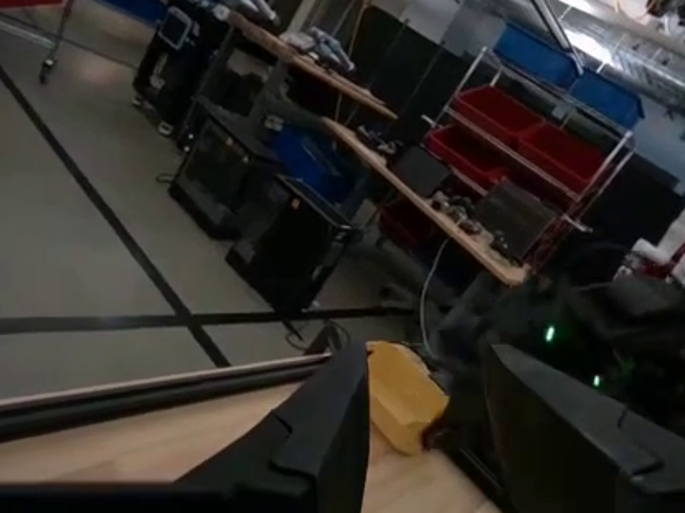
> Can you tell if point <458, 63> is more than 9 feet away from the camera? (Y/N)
Y
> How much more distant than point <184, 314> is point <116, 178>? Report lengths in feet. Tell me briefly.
2.4 feet behind.
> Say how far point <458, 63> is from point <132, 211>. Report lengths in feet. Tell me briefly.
About 8.7 feet, straight-line.
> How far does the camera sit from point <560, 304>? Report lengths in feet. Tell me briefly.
1.4 feet or so.
